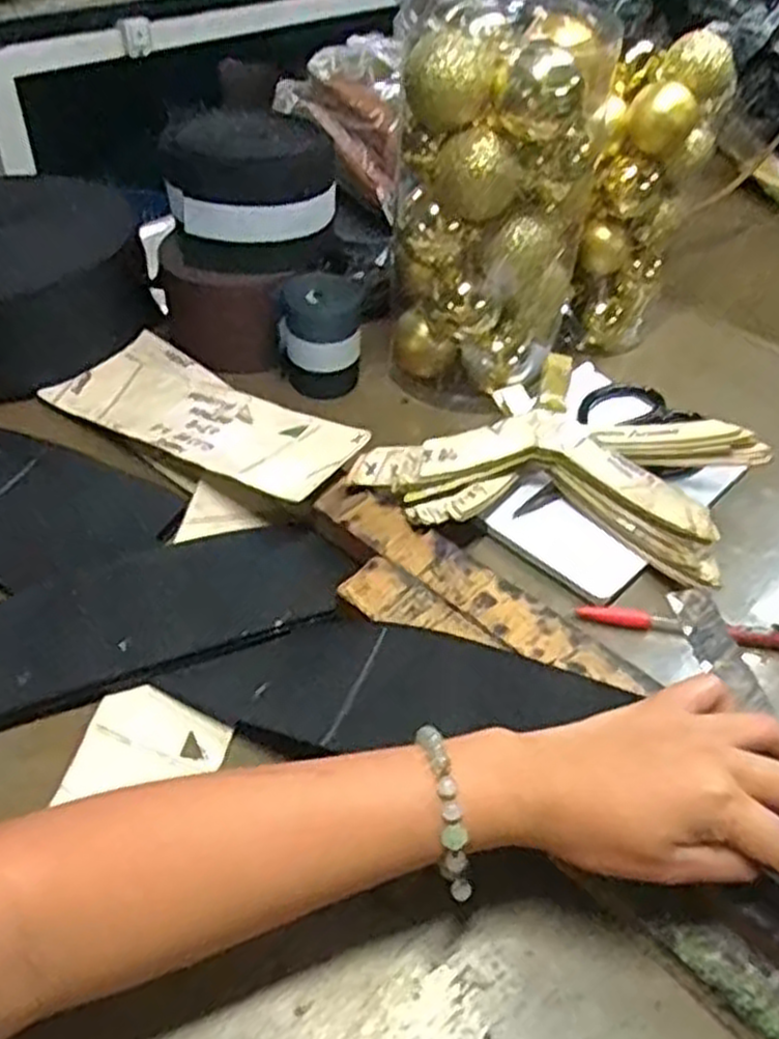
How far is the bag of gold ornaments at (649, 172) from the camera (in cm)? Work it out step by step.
Edge pixels: (700, 28), (591, 354)
Physical size ≈ 27.1 cm
Size in the image = sqrt((700 - 591)^2 + (354 - 28)^2) = 344 px
Focal length ≈ 830 px
Distance from the camera = focal length * physical size / size in the image = 830 * 27.1 / 344 = 65.4 cm
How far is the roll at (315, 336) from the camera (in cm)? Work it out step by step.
Edge pixels: (322, 271), (318, 400)
Physical size ≈ 10.0 cm
Size in the image = sqrt((322 - 318)^2 + (400 - 271)^2) = 129 px
Distance from the camera = focal length * physical size / size in the image = 830 * 10.0 / 129 = 64.3 cm
